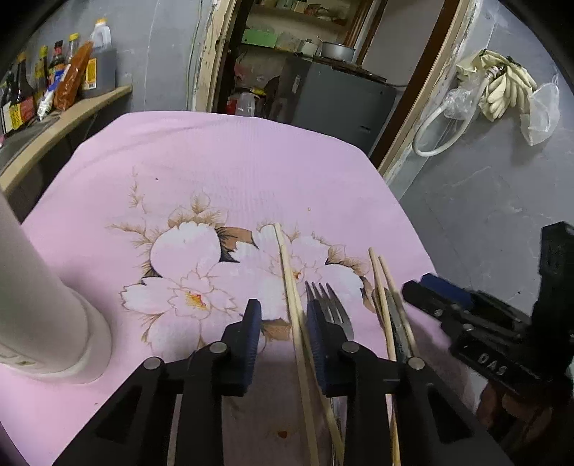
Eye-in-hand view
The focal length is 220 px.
From where the picture was taken, the surface at [137, 195] is about 6 inches away.
The distance between the lens and the knife at [396, 323] is 6 inches.
The depth of the open doorway at [305, 65] is 29 inches.
Subtracting the depth of the surface at [402, 370] from that of the surface at [313, 244] gives 5 inches.
From where the picture was taken, the pink flowered cloth at [222, 169] is about 8 inches away.
The estimated depth of the metal fork at [331, 308] from the camera is 6 inches.
